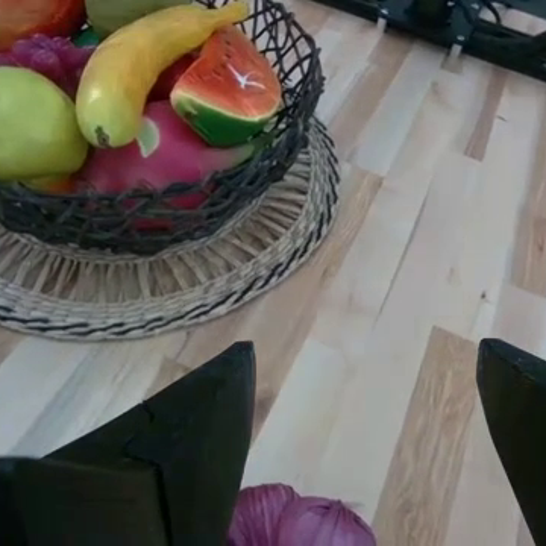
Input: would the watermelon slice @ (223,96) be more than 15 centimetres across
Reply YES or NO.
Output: NO
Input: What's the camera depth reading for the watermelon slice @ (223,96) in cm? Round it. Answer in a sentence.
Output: The distance between the camera and the watermelon slice @ (223,96) comes out to 34 centimetres.
